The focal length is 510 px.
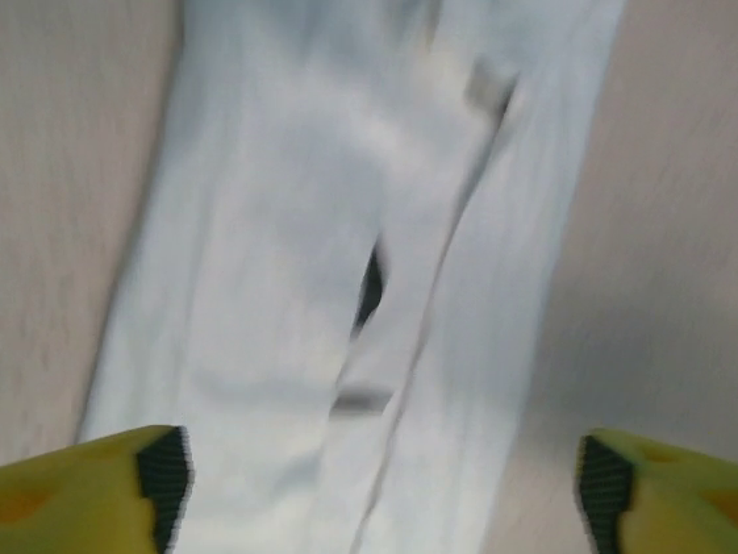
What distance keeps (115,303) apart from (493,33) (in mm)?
251

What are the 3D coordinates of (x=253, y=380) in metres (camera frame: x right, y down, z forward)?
(-0.057, 0.051, 0.255)

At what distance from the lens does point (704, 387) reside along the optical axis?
19.07 inches

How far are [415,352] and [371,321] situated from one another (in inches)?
1.45

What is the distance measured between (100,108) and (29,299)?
8.1cm

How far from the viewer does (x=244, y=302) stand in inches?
9.69

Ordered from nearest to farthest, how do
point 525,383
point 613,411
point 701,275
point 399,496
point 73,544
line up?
point 73,544, point 399,496, point 525,383, point 613,411, point 701,275

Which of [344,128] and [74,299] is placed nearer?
[74,299]

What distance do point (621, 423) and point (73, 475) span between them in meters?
0.442

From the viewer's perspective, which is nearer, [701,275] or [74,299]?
[74,299]

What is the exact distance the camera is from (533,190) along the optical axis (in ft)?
1.089

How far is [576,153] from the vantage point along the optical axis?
1.140 feet

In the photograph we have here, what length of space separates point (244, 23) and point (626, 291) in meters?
0.336

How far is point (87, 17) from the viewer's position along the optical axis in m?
0.197

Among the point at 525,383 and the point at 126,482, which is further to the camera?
the point at 525,383

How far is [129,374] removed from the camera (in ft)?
0.739

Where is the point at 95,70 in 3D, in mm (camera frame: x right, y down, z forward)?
(-109, -82, 201)

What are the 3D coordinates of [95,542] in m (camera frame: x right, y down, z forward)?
(-0.036, 0.035, 0.067)

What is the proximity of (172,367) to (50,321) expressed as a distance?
54 mm

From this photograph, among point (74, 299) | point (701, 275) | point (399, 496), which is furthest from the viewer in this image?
point (701, 275)

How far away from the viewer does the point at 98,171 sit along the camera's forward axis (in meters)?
0.207

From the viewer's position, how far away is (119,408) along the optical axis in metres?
0.225

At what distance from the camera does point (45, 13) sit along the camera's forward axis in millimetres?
190
